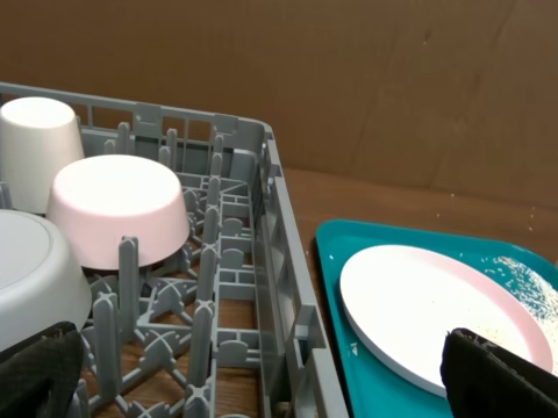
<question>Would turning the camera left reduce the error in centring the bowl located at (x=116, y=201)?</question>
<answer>yes</answer>
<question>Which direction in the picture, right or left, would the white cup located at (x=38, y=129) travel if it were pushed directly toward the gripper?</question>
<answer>right</answer>
